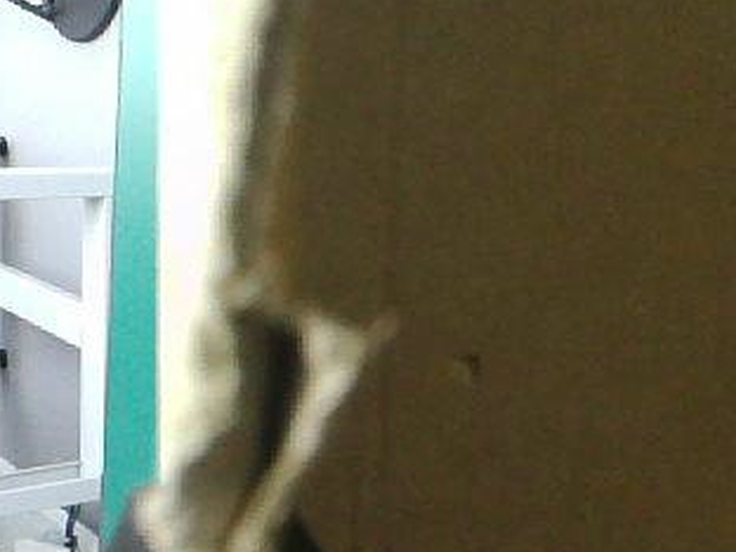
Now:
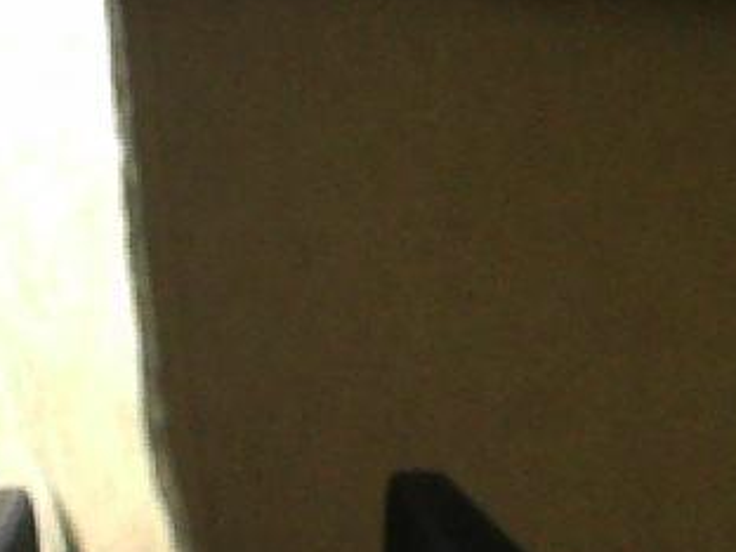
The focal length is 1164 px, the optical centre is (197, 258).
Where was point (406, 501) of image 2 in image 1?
on the gripper
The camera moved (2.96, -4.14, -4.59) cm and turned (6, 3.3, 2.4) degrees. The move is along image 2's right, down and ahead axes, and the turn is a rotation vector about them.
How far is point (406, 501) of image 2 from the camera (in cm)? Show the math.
Same point in image 1: it moves with the camera, so can't triangulate
Depth ≈ 10.8 cm
